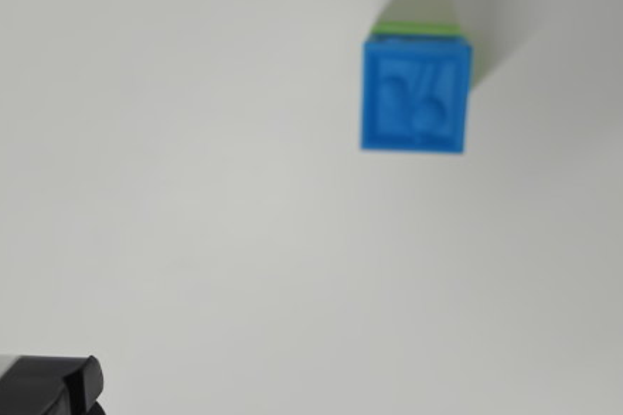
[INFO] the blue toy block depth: 358 mm
